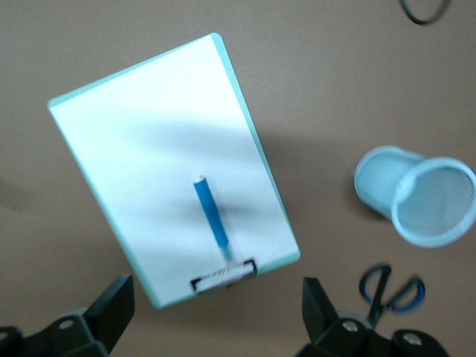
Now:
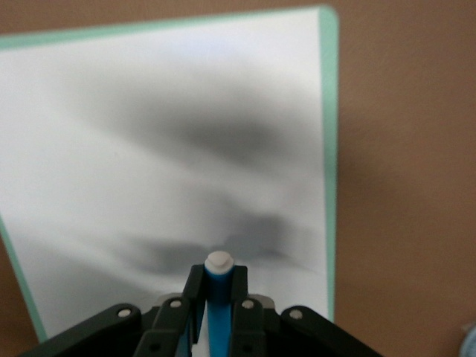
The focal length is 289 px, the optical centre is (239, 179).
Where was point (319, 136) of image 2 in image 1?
[231, 91]
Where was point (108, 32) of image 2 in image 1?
[120, 73]
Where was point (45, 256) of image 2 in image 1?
[116, 196]
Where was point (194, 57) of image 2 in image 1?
[161, 72]
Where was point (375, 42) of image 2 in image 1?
[241, 40]
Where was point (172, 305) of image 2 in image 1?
on the gripper
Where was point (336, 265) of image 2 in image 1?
[266, 157]
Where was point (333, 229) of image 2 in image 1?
[257, 137]
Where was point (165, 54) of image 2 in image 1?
[148, 75]
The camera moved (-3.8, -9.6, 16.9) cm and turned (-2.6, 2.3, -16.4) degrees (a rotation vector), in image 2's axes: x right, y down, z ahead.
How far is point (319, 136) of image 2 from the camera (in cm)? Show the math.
In image 1: (231, 91)
Lens distortion: small
Without the rotation = (231, 91) rotated by (2.6, -2.3, 16.4) degrees = (247, 76)
Shift in x = 247 - 319 = -72 px
Pixels from centre = 247 - 239 = 8 px
Depth = (focal length * move right - pixels from centre * move ahead) / shift = (289 * (-3.8) - 8 * 16.9) / (-72) = (-1098.2 - 135.2) / (-72) = -1233.4 / (-72) = 17.1 cm
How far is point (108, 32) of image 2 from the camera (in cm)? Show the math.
In image 1: (120, 73)
Lens distortion: small
Without the rotation = (120, 73) rotated by (2.6, -2.3, 16.4) degrees = (142, 24)
Shift in x = 142 - 108 = 34 px
Pixels from centre = 142 - 239 = -97 px
Depth = (focal length * move right - pixels from centre * move ahead) / shift = (289 * (-3.8) - (-97) * 16.9) / 34 = (-1098.2 - (-1639.3)) / 34 = 541.1 / 34 = 15.9 cm
